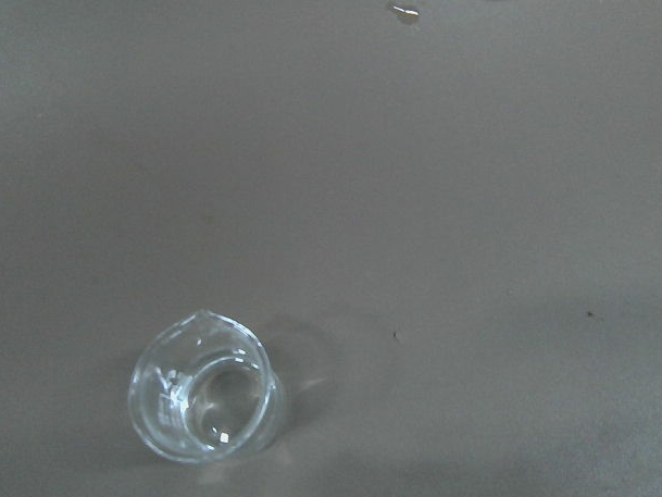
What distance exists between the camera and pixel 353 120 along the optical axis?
295 millimetres

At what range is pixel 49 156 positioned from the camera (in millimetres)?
290

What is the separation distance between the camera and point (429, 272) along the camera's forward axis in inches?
9.97

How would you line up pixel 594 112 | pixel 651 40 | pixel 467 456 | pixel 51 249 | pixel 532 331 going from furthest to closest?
pixel 651 40 → pixel 594 112 → pixel 51 249 → pixel 532 331 → pixel 467 456

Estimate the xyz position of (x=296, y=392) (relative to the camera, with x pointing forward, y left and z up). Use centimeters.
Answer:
(23.1, 1.6, -6.6)

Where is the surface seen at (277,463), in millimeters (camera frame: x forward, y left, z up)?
(218, 23, -94)

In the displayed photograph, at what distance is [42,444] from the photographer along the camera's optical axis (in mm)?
224

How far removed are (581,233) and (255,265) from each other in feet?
0.555

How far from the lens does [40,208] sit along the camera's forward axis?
276mm

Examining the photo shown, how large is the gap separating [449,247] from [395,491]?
11.8 centimetres

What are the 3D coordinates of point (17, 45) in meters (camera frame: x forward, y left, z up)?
(0.328, 0.203, 0.132)

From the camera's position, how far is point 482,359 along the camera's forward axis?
23.4cm

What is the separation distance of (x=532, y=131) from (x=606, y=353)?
13.0cm

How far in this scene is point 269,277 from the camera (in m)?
0.255

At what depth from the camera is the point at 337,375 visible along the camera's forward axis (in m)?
0.233

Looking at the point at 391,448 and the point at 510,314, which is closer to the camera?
the point at 391,448

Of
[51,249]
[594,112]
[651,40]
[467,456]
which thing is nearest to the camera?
[467,456]

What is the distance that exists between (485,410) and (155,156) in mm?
220

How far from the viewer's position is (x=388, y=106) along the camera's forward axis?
29.8 centimetres

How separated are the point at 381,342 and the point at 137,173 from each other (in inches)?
6.47

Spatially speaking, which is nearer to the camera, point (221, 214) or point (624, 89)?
point (221, 214)

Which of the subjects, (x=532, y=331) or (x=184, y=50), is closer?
(x=532, y=331)

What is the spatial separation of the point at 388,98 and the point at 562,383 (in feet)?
0.599
